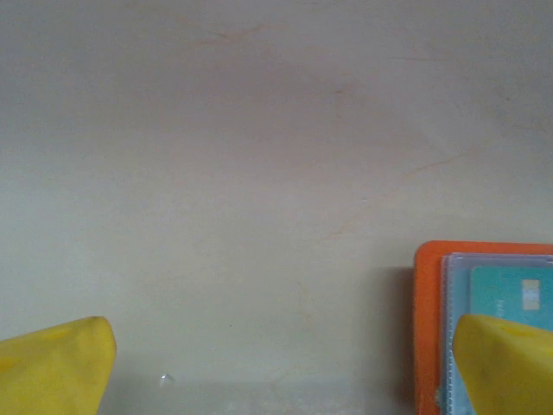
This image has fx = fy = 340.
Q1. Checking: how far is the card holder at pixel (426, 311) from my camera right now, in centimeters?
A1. About 12.2 centimeters.

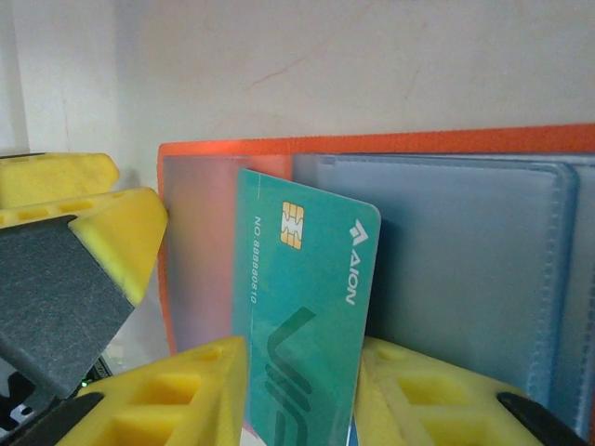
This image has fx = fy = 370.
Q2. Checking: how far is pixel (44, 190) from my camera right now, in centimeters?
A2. About 18.0 centimeters.

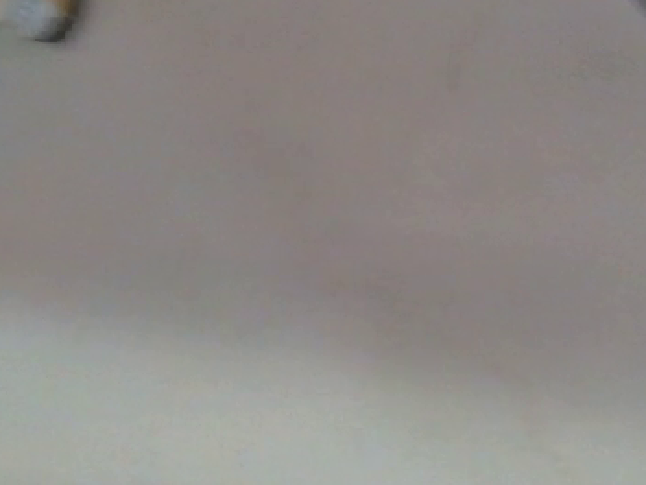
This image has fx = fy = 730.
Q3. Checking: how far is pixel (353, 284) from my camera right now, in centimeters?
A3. About 26.8 centimeters.

